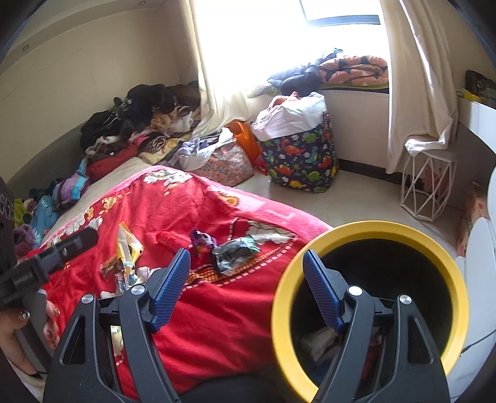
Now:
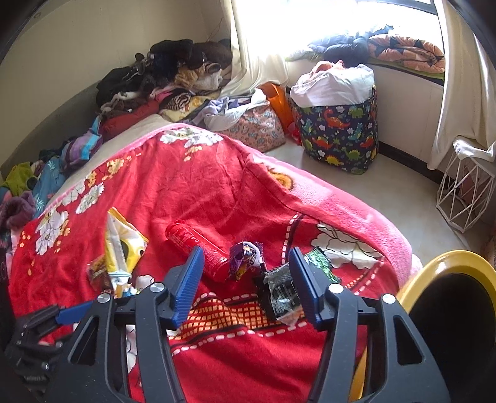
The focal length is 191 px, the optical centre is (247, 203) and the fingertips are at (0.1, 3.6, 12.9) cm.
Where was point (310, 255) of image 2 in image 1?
[242, 239]
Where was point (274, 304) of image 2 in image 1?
[219, 265]
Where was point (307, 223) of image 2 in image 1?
[242, 221]
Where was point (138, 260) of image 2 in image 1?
[138, 257]
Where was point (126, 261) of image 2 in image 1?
[131, 256]
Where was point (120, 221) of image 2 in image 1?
[127, 231]
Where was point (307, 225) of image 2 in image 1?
[241, 223]
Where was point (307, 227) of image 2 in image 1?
[242, 223]
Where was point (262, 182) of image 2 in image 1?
[215, 202]
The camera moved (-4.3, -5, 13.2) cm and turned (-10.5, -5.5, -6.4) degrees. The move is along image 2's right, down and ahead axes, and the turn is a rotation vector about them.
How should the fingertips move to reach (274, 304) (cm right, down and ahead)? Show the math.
Match in image 1: (219, 265)
Lens distortion: too large to triangulate
Depth: about 14.2 cm
Right of the camera: about 2.3 cm
Down from the camera: about 8.5 cm
Offset = (right, down, depth) - fingertips = (2.3, 8.5, 14.2) - (0.1, 3.6, 12.9) = (2.2, 4.9, 1.3) cm
Between the fingers? no
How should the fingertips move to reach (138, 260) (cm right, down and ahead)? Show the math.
Match in image 1: (138, 257)
Lens distortion: noticeable, but triangulation still works here
With the camera's turn undone = (138, 257) rotated by (10.5, 5.5, 6.4) degrees = (161, 209)
Disparity in y = 209 - 260 = -51 px
Pixels from centre = 209 - 203 = 6 px
Depth = (focal length * move down - pixels from centre * move ahead) / disparity = (191 * (-5) - 6 * 13.2) / (-51) = (-955 - 79.2) / (-51) = -1034.2 / (-51) = 20.3 cm
Right of the camera: about -13.6 cm
Down from the camera: about 7.1 cm
Offset = (right, down, depth) - fingertips = (-13.6, 7.1, 20.3) - (0.1, 3.6, 12.9) = (-13.7, 3.5, 7.4) cm
Between the fingers? no
